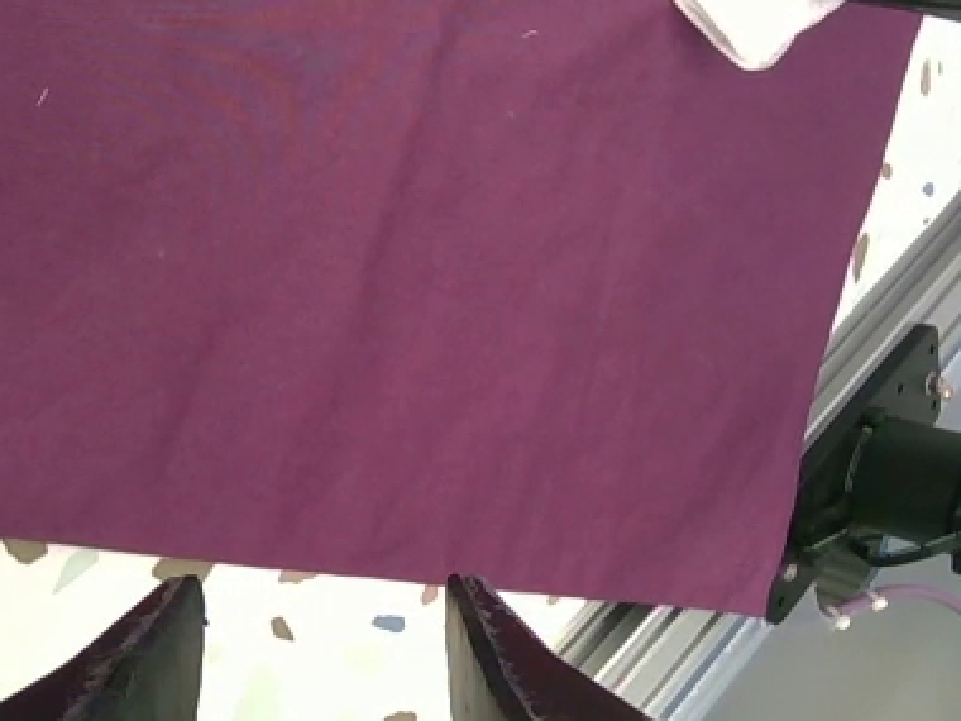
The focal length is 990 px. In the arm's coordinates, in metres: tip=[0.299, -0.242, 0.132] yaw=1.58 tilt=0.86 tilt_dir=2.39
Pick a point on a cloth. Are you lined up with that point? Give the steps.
Cloth: pixel (259, 185)
Going straight down, the gripper lands at: (33, 422)
Error right in the image: about 0.066 m
Error up in the image: about 0.054 m
Image right, in the arm's axes = (cos(yaw), sin(yaw)) = (cos(1.58), sin(1.58)) = (-0.009, 1.000)
Image up, in the arm's axes = (-sin(yaw), cos(yaw)) = (-1.000, -0.009)
Move = error right * image right + error up * image up = 0.066 * (-0.009, 1.000) + 0.054 * (-1.000, -0.009) = (-0.055, 0.066) m
Target = tip + move = (0.299, -0.242) + (-0.055, 0.066) = (0.244, -0.176) m
Length of the move = sqrt((-0.055)^2 + 0.066^2) = 0.086 m
Lined up (within 0.02 m)? 0.086 >= 0.02, so no
